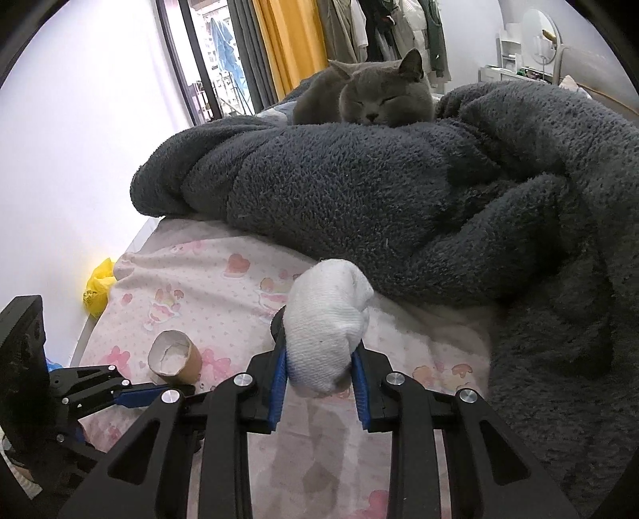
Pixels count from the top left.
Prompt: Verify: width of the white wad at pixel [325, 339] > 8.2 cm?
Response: No.

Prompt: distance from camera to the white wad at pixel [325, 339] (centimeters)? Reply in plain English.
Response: Relative to the camera, the white wad at pixel [325, 339] sits at a depth of 9.1 cm.

